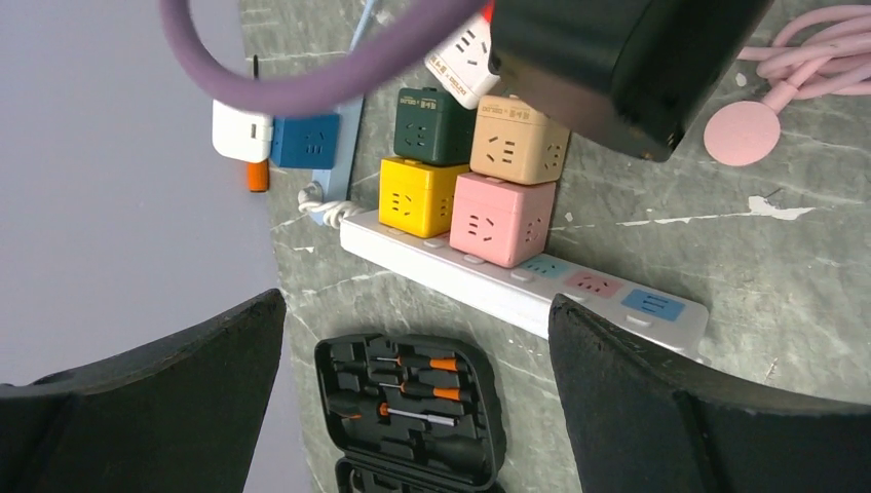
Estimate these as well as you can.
Input: Relative to the photo, should the white power strip be pushed down or up so it arrives at the beige cube @ (521, 141)?
Output: up
Input: As the camera sees it, how much left or right, up or down, and forward or back does the yellow cube @ (415, 195) need to travel to get to the beige cube @ (521, 141)? In centimeters, please.
Output: right: 7.7, up: 3.1, back: 6.1
Input: Left or right: which lateral move takes the gripper away from the white power strip?
Output: left
